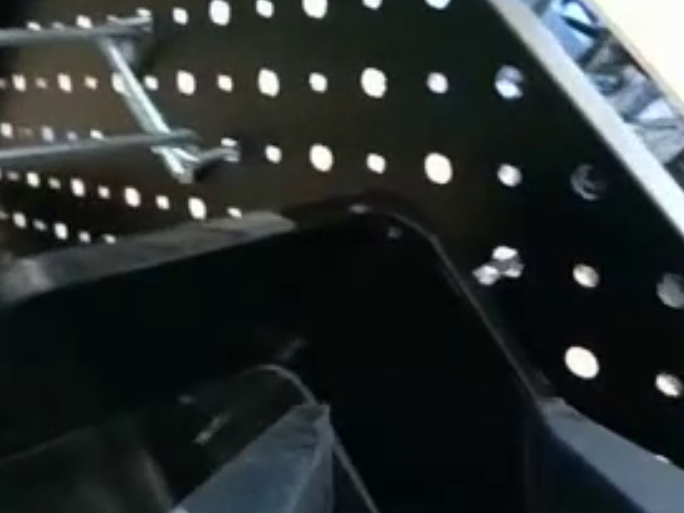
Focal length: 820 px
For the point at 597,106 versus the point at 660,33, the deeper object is the point at 660,33.
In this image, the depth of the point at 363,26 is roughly 18.1 centimetres.
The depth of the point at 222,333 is 17.2 centimetres.
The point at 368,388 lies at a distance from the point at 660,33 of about 204.7 centimetres.
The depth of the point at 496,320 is 16.2 centimetres.
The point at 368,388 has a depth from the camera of 18.5 centimetres.
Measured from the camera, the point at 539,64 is 15.0 centimetres away.
